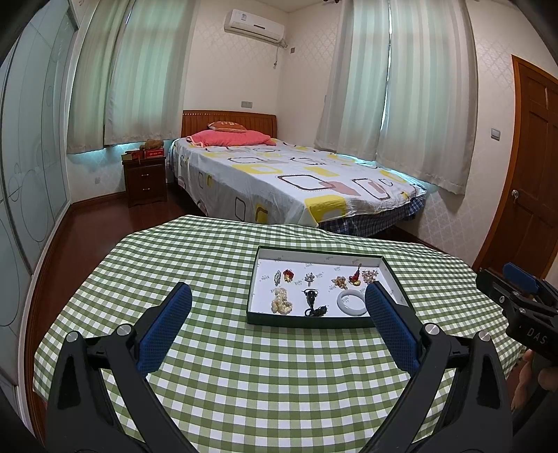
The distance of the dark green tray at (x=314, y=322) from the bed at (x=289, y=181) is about two feet.
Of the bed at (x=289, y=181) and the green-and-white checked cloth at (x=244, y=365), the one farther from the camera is the bed.
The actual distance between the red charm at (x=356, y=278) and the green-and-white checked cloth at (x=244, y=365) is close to one foot.
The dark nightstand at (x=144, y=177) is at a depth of six feet.
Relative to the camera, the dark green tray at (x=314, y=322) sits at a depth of one foot.
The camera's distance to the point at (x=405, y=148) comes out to five feet.
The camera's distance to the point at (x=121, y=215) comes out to five feet.
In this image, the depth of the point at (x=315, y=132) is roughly eight feet.
